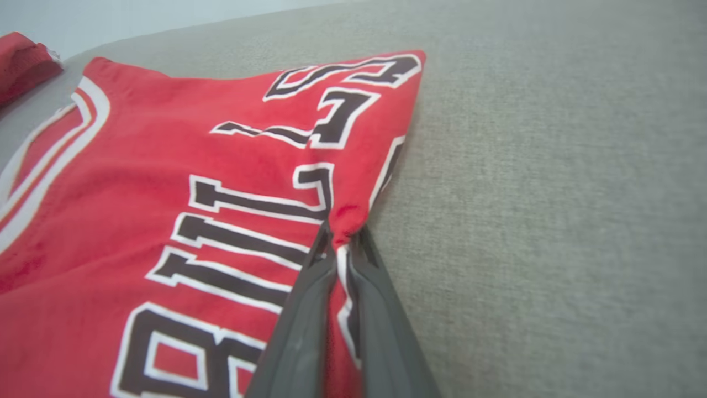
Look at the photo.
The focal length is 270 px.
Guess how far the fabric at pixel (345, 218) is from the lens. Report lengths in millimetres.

It's roughly 84 mm from the lens.

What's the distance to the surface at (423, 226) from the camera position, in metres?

0.096 m.

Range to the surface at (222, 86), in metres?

Somewhere near 0.155 m.

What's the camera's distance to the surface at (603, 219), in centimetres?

Roughly 8.5 cm.

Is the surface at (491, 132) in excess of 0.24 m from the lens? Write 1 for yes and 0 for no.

0

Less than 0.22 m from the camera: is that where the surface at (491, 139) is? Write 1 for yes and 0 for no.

1

